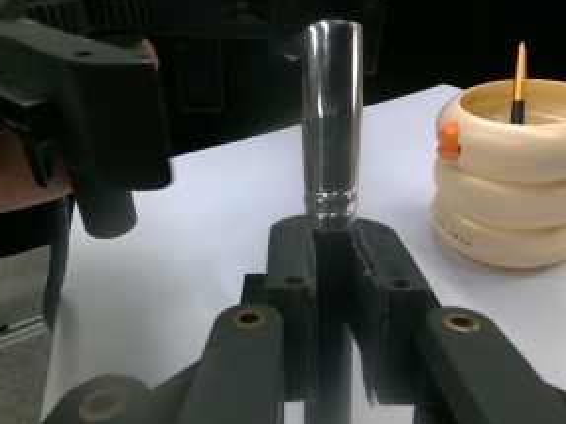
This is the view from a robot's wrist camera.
### Drawing a vertical divider line midway between the cup and the silver ferrule, which side of it is the cup on, left or right?
1) left
2) right
2

### If the cup swapped spots with whatever lies at the centre of the frame, would the cup head left or right?
1) right
2) left
2

### Which would more easily pass through a narrow gap, the silver ferrule or the cup?
1) the cup
2) the silver ferrule
2

### Which of the silver ferrule or the cup would be the wrong answer to 'which is bigger in real life?'
1) the cup
2) the silver ferrule
2

